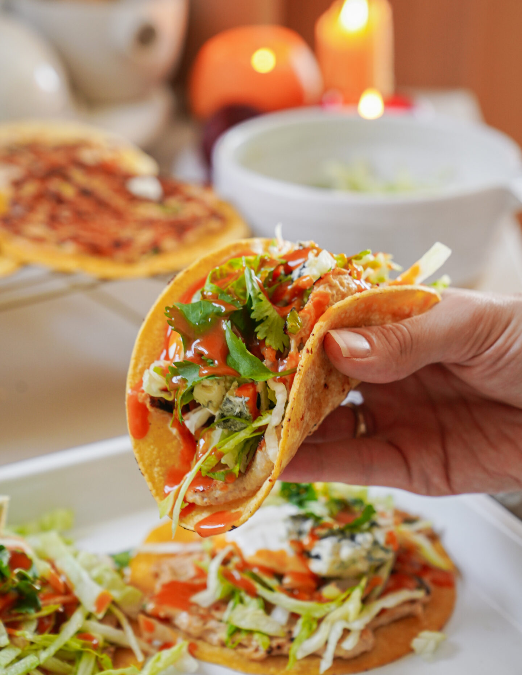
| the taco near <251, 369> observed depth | 333 mm |
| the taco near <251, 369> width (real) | 67 mm |
